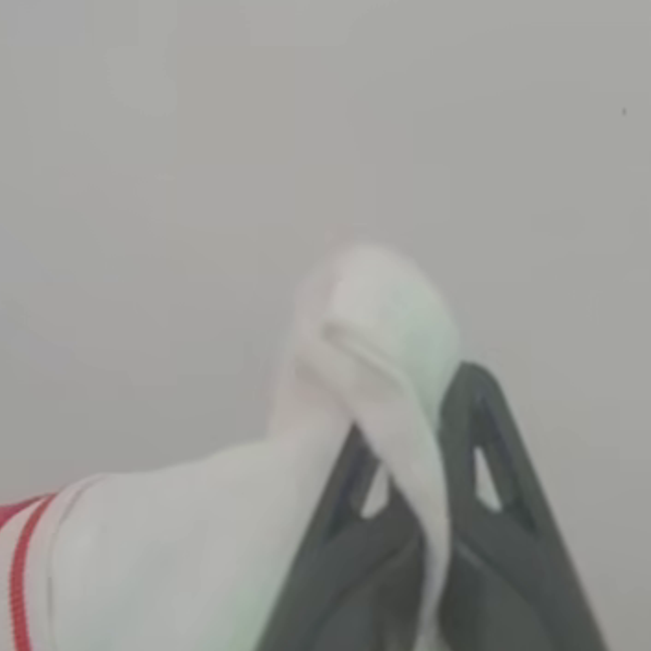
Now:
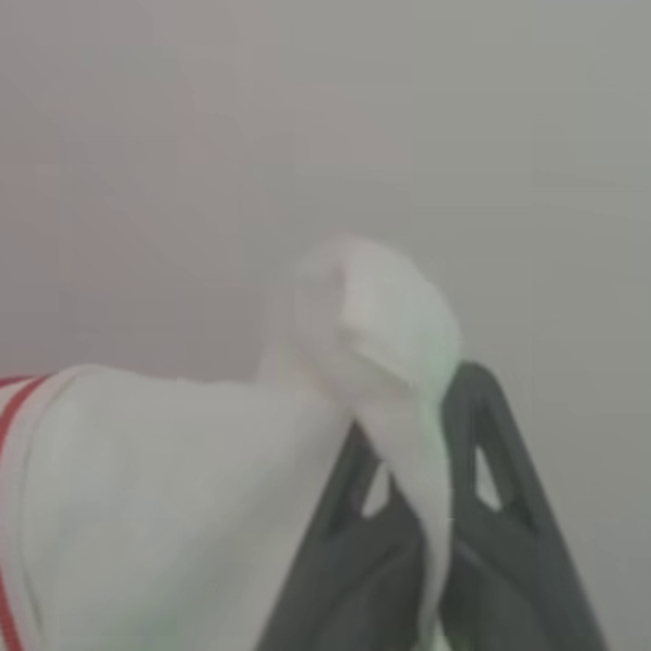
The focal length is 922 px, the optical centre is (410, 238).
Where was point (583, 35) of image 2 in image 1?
[467, 331]
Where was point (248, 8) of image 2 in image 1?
[277, 341]
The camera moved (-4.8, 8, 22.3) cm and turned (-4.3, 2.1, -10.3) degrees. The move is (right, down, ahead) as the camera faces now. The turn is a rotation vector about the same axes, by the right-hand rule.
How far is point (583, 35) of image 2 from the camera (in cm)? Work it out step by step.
Match in image 1: (467, 331)
Lens distortion: small
Corrected for the turn = (467, 331) rotated by (4.3, -2.1, 10.3) degrees = (422, 267)
Shift in y = 267 − 35 = 232 px
Pixels from centre = 267 − 238 = 29 px
Depth = (focal length × move down − pixels from centre × move ahead) ÷ shift = (922 × 8 − 29 × 22.3) ÷ 232 = (7376 − 646.7) ÷ 232 = 6729.3 ÷ 232 = 29.0 cm
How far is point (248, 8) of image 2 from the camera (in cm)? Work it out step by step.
Match in image 1: (277, 341)
Lens distortion: small
Corrected for the turn = (277, 341) rotated by (4.3, -2.1, 10.3) degrees = (233, 244)
Shift in y = 244 − 8 = 236 px
Pixels from centre = 244 − 238 = 6 px
Depth = (focal length × move down − pixels from centre × move ahead) ÷ shift = (922 × 8 − 6 × 22.3) ÷ 236 = (7376 − 133.8) ÷ 236 = 7242.2 ÷ 236 = 30.7 cm
